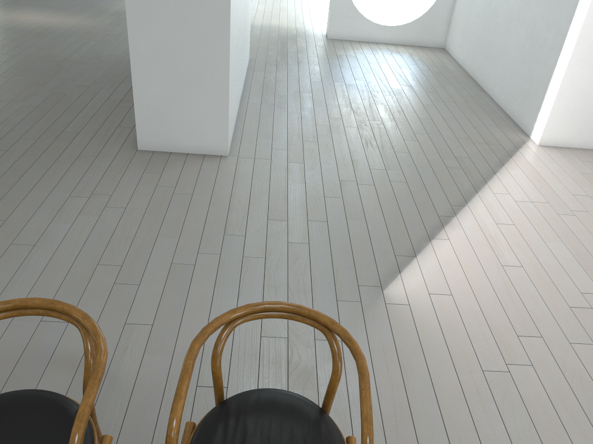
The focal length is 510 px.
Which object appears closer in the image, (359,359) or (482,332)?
(359,359)

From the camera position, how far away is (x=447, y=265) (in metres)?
3.09

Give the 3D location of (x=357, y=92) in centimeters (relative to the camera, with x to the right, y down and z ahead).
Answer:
(66, -124, 559)

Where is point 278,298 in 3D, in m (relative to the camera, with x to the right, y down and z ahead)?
(-0.10, 0.48, 2.72)

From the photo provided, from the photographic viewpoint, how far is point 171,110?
12.6ft

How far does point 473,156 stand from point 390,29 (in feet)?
12.2

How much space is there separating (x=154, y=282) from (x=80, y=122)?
7.36 ft

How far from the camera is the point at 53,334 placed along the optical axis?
238 centimetres

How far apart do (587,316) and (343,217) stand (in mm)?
1519

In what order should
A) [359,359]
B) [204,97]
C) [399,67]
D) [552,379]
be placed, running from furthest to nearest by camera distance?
[399,67]
[204,97]
[552,379]
[359,359]

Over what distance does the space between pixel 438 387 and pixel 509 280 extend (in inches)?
39.7

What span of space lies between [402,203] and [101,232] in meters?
2.02

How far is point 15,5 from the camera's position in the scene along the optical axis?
7593 mm

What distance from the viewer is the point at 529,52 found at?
5058 millimetres

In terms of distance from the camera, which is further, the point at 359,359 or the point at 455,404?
the point at 455,404

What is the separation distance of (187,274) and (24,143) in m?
2.06

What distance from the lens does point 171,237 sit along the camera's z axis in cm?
308

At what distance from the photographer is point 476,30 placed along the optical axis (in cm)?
642

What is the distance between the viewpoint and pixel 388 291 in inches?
112

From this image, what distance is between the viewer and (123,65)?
5.71 metres

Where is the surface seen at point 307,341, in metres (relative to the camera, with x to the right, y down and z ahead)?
(0.05, 0.65, 2.47)

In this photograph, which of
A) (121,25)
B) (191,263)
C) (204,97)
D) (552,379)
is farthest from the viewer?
(121,25)

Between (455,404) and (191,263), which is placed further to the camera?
(191,263)
